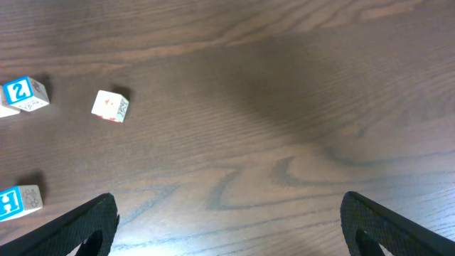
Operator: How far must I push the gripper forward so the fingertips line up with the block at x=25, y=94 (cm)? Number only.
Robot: 19.5
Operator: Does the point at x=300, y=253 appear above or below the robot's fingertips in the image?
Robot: below
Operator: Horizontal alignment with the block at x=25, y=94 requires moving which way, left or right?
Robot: left
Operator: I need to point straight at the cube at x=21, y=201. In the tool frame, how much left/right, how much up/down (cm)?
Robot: left 22.6 and down 10.9
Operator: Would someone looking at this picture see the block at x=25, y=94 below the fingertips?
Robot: no
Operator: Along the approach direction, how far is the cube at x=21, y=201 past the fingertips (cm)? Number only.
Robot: 12.2
